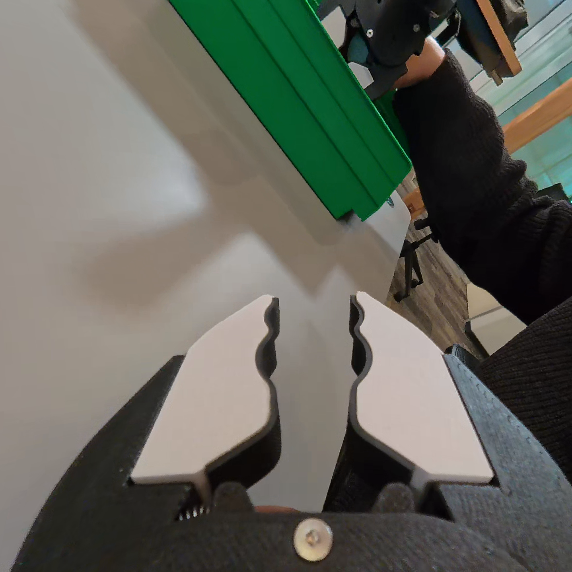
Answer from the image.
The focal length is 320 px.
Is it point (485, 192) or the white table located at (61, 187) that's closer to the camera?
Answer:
The white table located at (61, 187).
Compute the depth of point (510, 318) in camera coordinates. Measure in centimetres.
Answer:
Approximately 265.1 cm.
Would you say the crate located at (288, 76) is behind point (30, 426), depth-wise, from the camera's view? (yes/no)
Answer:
Yes.
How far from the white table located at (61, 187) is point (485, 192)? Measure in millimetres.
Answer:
Approximately 414 mm.
